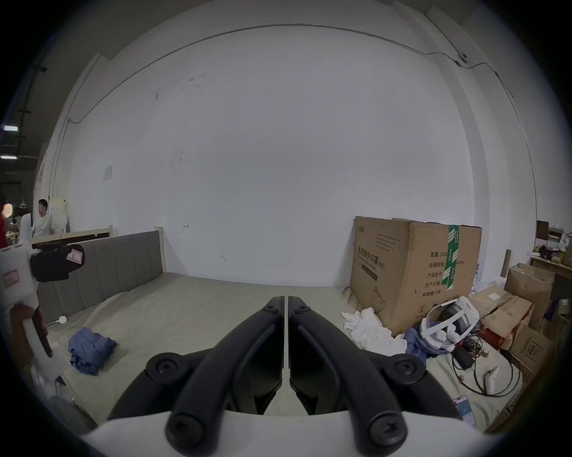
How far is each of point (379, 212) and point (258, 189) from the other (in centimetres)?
86.7

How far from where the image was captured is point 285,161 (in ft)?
3.600

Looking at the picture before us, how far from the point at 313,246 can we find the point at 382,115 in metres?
1.170

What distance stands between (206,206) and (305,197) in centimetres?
72.1

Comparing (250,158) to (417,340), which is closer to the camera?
(417,340)

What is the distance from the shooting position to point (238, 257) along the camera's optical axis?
117.7 centimetres

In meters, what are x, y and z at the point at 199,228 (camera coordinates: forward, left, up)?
(1.182, 0.660, 0.001)

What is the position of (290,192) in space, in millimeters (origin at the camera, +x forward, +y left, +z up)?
(1115, -29, 244)

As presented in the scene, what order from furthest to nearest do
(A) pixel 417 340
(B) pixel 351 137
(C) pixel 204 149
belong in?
(C) pixel 204 149, (B) pixel 351 137, (A) pixel 417 340

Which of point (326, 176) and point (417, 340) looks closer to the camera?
point (417, 340)

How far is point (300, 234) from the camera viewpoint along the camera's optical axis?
1.136m

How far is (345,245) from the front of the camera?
1122 mm

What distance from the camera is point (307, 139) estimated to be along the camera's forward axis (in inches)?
42.18

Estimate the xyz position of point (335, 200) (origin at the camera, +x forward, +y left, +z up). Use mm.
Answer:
(1099, -334, 191)

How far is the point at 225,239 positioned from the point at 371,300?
3.311 feet

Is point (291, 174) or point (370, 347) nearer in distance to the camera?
point (370, 347)

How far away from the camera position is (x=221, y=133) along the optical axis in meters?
1.108

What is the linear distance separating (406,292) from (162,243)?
165.6cm

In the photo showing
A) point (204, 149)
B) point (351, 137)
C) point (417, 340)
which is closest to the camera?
point (417, 340)

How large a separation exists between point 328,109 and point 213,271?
1515 mm

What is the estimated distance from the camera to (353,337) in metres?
0.566

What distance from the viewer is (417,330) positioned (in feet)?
1.527

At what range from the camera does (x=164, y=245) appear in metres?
1.209
